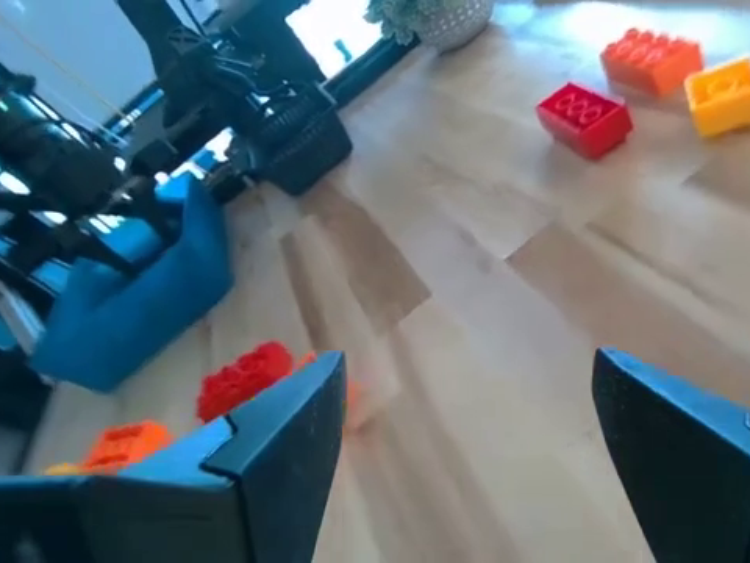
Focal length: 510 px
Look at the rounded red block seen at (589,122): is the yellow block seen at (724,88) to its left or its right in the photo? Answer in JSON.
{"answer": "right"}
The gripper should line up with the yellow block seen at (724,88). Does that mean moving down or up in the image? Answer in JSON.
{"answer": "up"}
